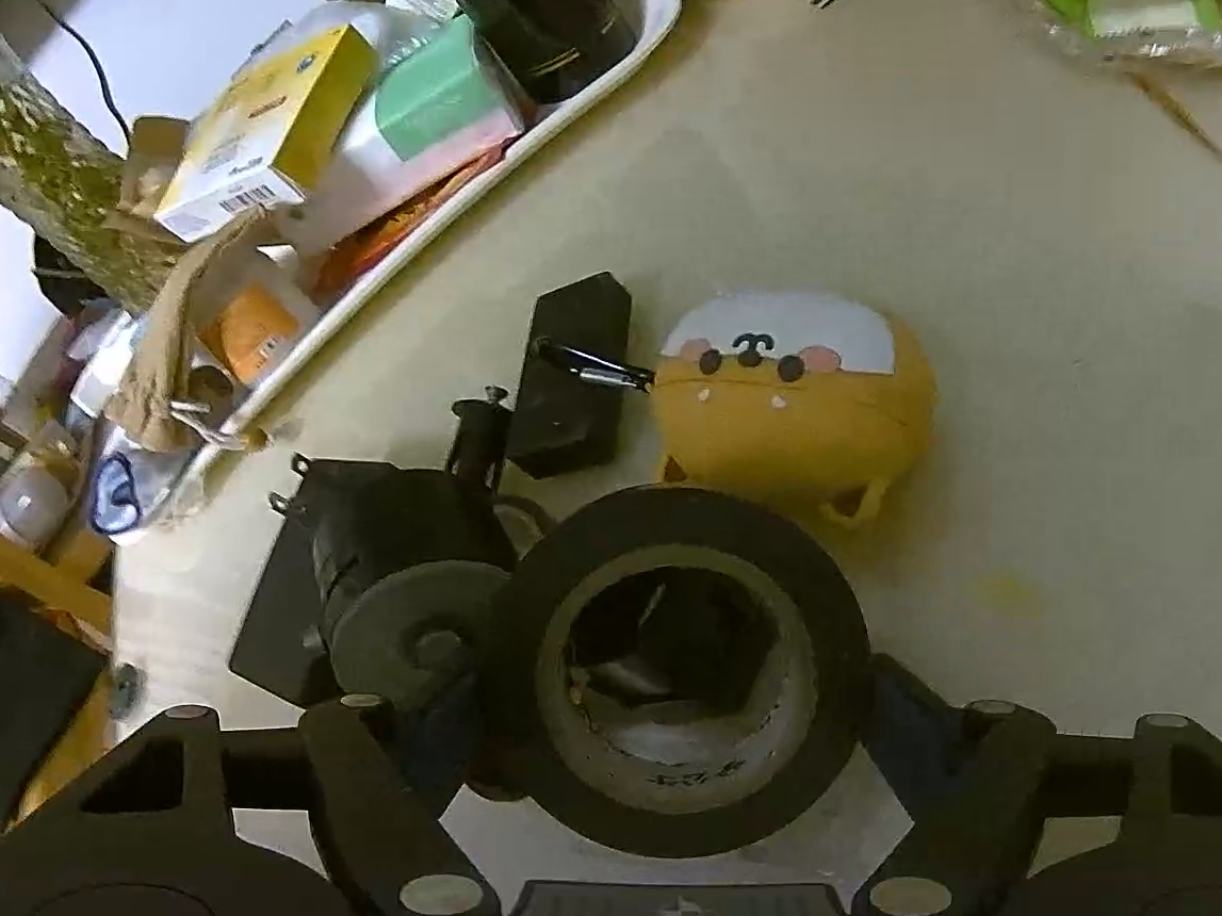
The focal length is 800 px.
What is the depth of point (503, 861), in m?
0.20
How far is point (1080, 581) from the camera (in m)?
0.16
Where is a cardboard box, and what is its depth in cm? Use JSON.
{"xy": [260, 147], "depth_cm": 31.0}
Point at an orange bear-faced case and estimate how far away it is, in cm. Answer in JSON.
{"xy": [786, 397], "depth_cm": 17.2}
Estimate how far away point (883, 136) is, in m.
0.26
